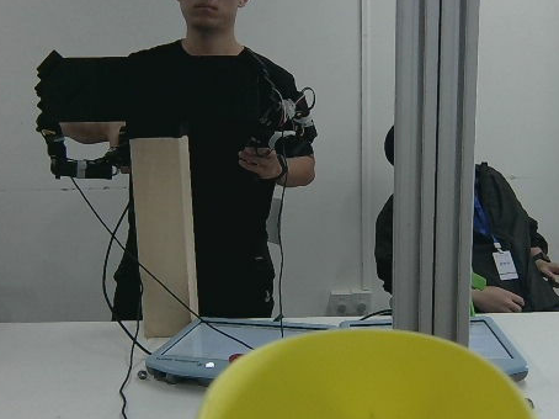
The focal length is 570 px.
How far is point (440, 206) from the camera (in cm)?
46.8
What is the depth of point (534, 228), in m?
1.983
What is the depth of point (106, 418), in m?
0.863
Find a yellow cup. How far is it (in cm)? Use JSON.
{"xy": [325, 409], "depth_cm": 14.9}
